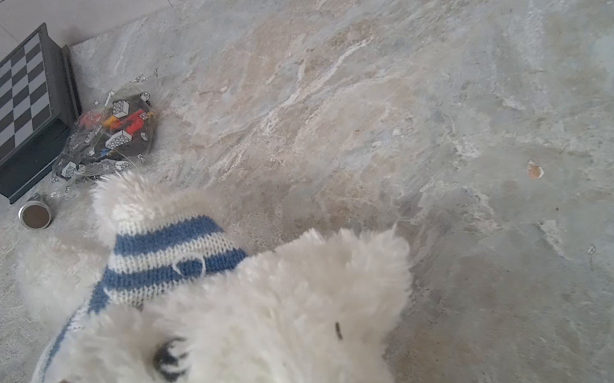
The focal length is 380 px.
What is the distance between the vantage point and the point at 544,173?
0.768 feet

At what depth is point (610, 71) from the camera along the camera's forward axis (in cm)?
25.4

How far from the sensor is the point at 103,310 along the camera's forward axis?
0.12 m

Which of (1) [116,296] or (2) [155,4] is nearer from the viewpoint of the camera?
(1) [116,296]

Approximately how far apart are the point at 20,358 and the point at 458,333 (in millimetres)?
367

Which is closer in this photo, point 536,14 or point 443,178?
point 443,178

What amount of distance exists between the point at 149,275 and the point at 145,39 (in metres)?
0.47

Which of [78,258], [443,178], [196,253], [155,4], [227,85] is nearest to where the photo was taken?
[196,253]

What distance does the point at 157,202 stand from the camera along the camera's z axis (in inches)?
6.02

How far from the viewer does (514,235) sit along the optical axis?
0.22 metres

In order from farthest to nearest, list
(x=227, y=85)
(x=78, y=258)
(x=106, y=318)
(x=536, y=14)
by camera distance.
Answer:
(x=227, y=85), (x=78, y=258), (x=536, y=14), (x=106, y=318)

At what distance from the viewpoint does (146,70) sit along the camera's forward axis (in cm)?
48.3

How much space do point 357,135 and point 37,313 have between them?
0.32 m

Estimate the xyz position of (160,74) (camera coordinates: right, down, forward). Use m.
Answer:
(-0.172, -0.123, 0.466)

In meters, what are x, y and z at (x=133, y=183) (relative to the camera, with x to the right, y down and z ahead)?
(-0.073, -0.002, 0.161)

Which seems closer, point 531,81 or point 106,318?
point 106,318

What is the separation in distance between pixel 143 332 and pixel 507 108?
0.26m

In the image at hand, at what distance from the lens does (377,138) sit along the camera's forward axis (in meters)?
0.29

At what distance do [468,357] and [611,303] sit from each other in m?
0.07

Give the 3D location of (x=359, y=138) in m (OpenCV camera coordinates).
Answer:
(0.038, -0.035, 0.302)

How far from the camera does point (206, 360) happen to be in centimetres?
9.5

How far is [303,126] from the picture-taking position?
0.33m

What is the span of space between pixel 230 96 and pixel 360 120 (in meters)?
0.14
